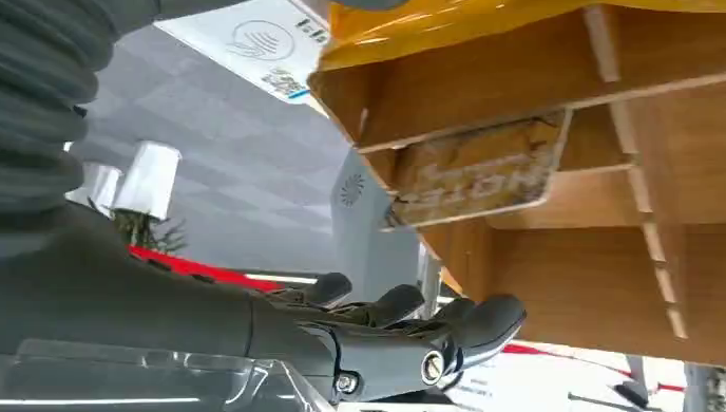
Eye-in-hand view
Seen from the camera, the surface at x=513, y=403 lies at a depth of 4983 millimeters.
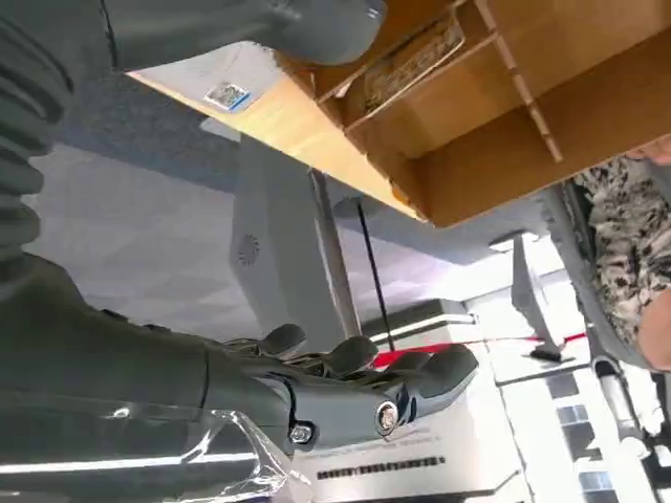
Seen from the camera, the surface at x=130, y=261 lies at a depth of 2502 millimeters.
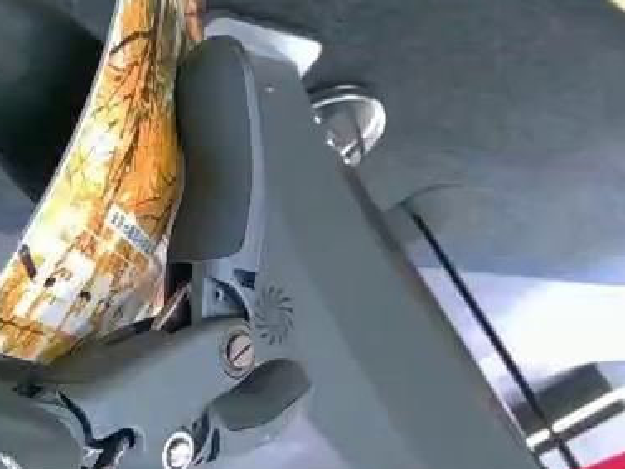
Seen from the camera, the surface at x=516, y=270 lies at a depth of 3081 millimeters.
